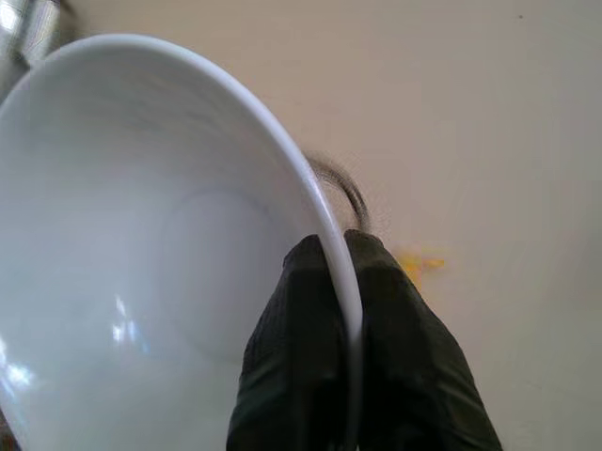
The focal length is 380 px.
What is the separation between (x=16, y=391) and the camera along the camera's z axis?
14.0cm

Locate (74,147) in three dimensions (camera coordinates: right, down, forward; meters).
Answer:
(-0.075, -0.024, 0.124)

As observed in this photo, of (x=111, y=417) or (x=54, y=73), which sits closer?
(x=54, y=73)

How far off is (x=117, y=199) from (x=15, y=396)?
0.267 feet

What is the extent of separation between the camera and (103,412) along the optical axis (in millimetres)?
145

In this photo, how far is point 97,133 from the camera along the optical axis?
0.121 metres

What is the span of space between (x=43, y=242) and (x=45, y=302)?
0.078 feet

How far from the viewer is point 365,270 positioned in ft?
0.222

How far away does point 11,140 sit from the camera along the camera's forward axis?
11.7cm

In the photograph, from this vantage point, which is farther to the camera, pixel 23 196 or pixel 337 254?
pixel 23 196

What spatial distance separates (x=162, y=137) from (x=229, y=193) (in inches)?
1.05

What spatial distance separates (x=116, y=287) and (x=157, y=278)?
0.019 meters

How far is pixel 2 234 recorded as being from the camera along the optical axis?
132 millimetres

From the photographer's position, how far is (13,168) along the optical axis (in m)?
0.123

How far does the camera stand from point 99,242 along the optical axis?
0.472 ft

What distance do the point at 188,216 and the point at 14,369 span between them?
88 millimetres

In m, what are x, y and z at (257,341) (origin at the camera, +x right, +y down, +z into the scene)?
(-0.007, 0.020, 0.062)

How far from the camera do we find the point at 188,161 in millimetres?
123

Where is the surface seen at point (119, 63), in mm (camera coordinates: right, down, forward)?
(-43, -37, 89)

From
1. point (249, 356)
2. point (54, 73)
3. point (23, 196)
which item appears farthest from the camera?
point (23, 196)

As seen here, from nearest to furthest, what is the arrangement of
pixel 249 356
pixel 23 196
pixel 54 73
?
pixel 249 356 < pixel 54 73 < pixel 23 196

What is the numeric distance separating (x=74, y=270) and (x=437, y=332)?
13.8cm

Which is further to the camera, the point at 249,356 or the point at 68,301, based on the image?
the point at 68,301
